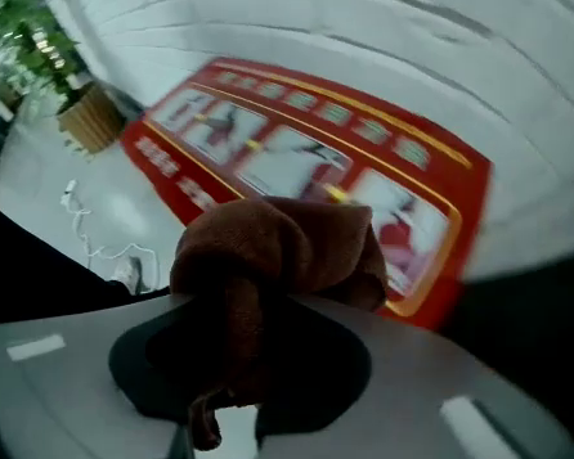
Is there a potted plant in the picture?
Yes, there is a green potted plant in the upper left corner.
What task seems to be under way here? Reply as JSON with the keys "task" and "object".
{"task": "holding or moving a cloth with a gripper", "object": "brown cloth"}
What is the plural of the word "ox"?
Oxen
Find the distance between the spot at pixel (174, 314) and the camera. I need it in mm. A rough figure will do.
69 mm
The spot at pixel (265, 54) — depth (mm)? A rough figure will do.
224 mm
How far away from the viewer does the spot at pixel (254, 161) sit (mm)? A rough figure will do.
141 mm
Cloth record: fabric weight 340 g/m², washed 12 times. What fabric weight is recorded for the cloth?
340 g/m²
Could you figure out which of the bunched brown cloth near (282, 250) and the spot at pixel (306, 93) is farther away?
the spot at pixel (306, 93)
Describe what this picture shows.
A bunched brown cloth is held in dark gripper jaws, with a red poster, a white brick wall, a potted plant and a white cord behind it.
